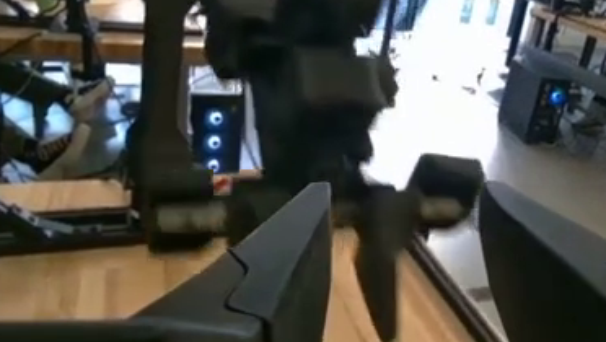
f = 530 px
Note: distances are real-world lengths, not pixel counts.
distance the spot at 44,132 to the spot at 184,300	212.9 centimeters
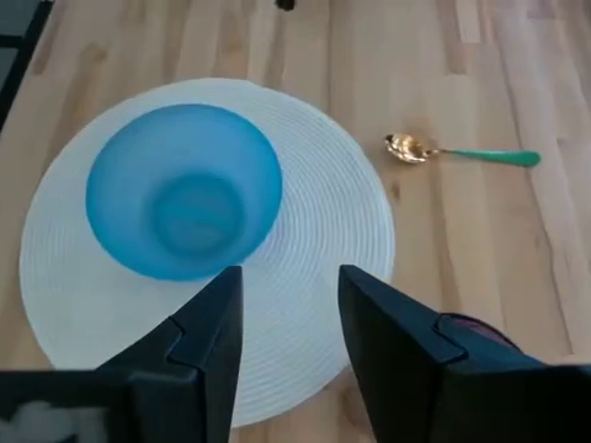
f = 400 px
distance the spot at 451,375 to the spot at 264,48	50.0 centimeters
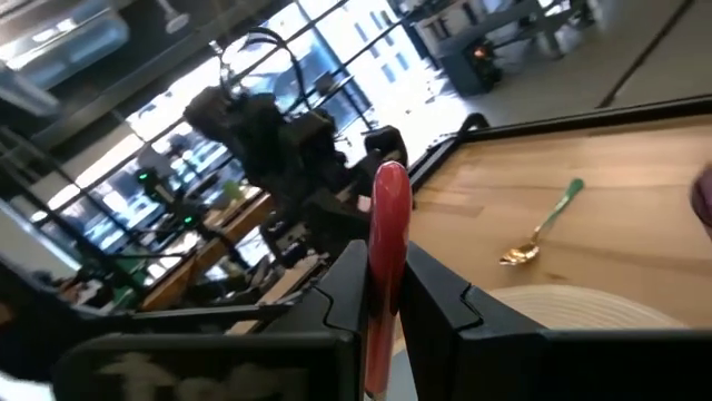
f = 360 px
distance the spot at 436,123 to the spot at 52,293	344.2 centimeters
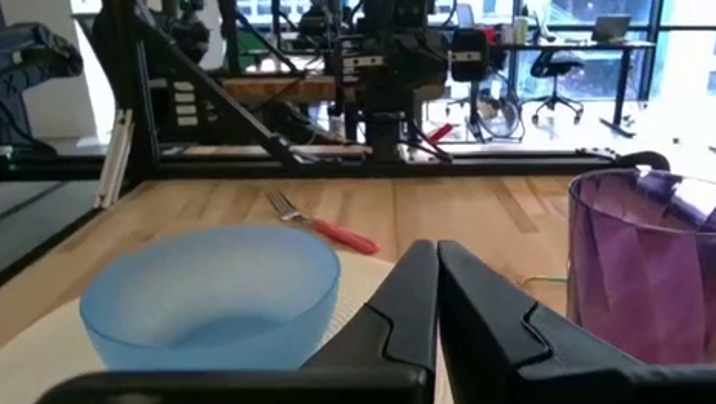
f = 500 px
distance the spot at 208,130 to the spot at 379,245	42.7 centimeters
